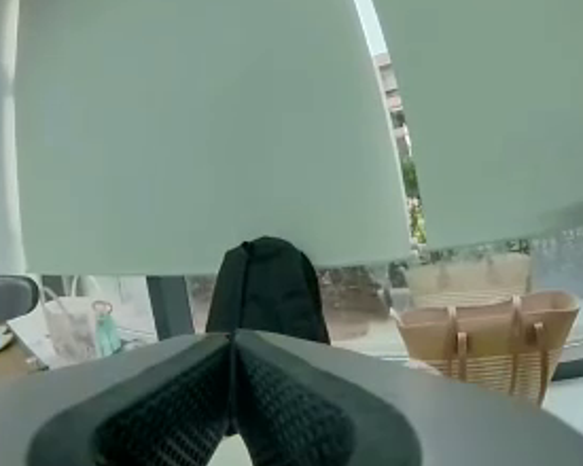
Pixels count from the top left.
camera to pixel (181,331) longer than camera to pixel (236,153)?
Yep.

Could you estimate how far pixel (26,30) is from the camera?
106.6cm.

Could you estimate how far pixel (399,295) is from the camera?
99.5cm.

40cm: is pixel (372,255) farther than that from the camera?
Yep.

